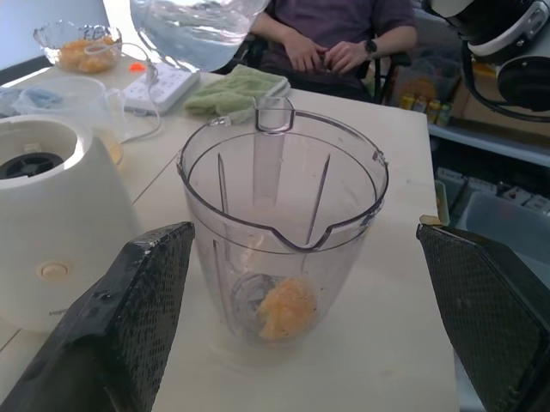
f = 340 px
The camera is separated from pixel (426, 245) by 0.09 m.
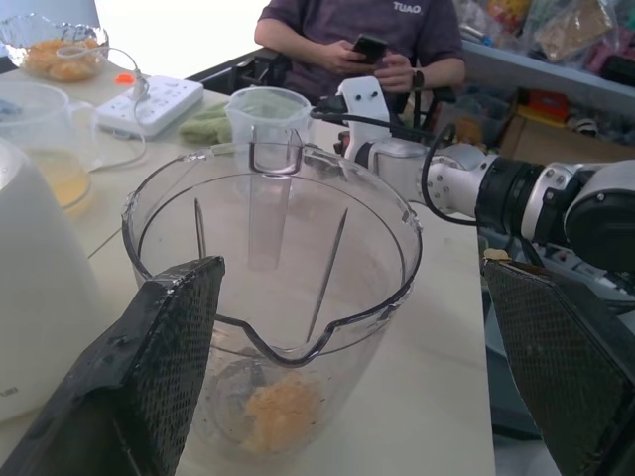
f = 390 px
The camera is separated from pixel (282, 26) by 1.06 m.
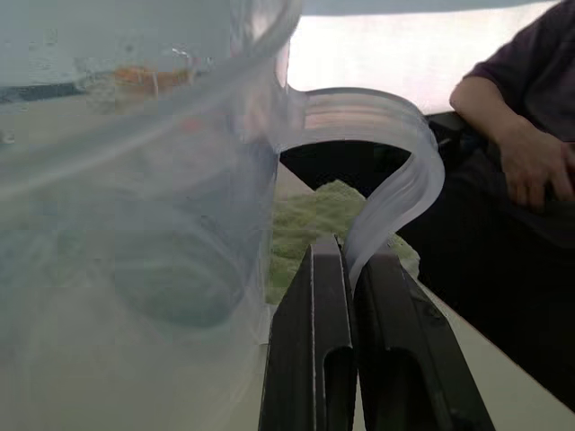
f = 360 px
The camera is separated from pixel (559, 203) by 0.56 m.
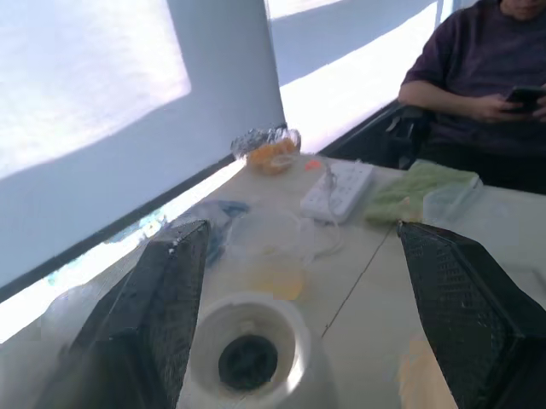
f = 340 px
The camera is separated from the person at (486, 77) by 0.89 m.
